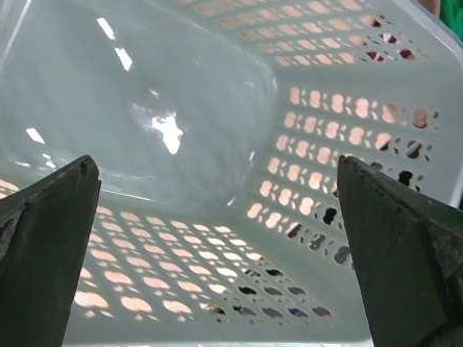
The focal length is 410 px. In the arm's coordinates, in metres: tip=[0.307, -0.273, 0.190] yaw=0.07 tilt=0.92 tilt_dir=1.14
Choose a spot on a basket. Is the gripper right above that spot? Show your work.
Basket: pixel (138, 83)
Spot straight below the gripper: (93, 121)
Offset right in the image ≈ 0.036 m
Offset up in the image ≈ 0.028 m
Image right, in the arm's axes = (cos(yaw), sin(yaw)) = (cos(0.07), sin(0.07)) = (0.998, 0.070)
Image up, in the arm's axes = (-sin(yaw), cos(yaw)) = (-0.070, 0.998)
Move = offset right * image right + offset up * image up = 0.036 * (0.998, 0.070) + 0.028 * (-0.070, 0.998) = (0.034, 0.030) m
Target = tip + move = (0.307, -0.273) + (0.034, 0.030) = (0.341, -0.243) m
Distance to move = sqrt(0.034^2 + 0.030^2) = 0.045 m
Lined up (within 0.02 m)? 0.045 >= 0.02, so no
